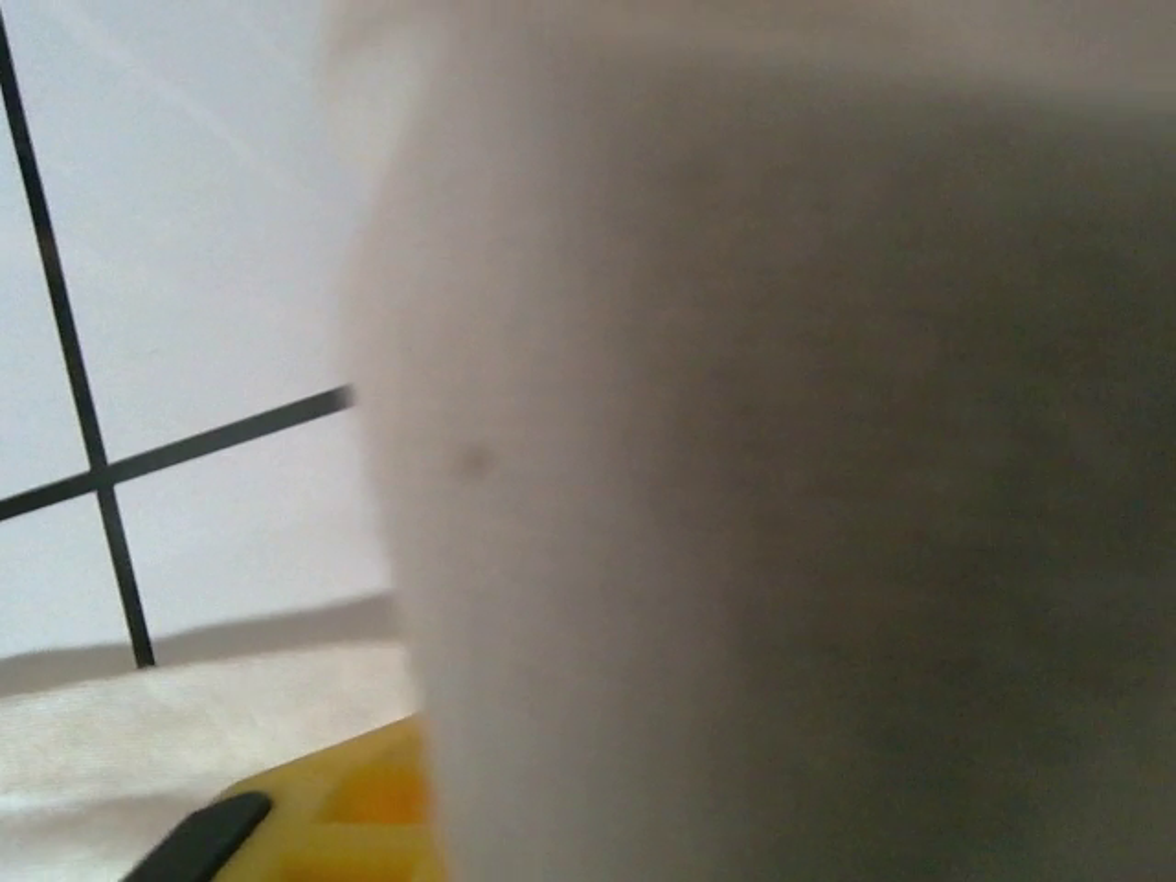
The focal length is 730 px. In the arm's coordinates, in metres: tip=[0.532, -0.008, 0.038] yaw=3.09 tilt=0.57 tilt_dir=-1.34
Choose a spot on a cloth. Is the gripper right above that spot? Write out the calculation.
Cloth: at (113, 757)
Going straight down, the gripper lands at: (627, 677)
Gap right in the picture: about -0.094 m
Gap up in the picture: about -0.018 m
Picture right, in the arm's axes = (cos(yaw), sin(yaw)) = (cos(3.09), sin(3.09)) = (-0.999, 0.052)
Picture up, in the arm's axes = (-sin(yaw), cos(yaw)) = (-0.052, -0.999)
Move = gap right * picture right + gap up * picture up = -0.094 * (-0.999, 0.052) + (-0.018) * (-0.052, -0.999) = (0.095, 0.013) m
Goal = tip + move = (0.532, -0.008) + (0.095, 0.013) = (0.627, 0.005) m
Distance to move = sqrt(0.095^2 + 0.013^2) = 0.096 m
Lined up (within 0.02 m)? 0.096 >= 0.02, so no
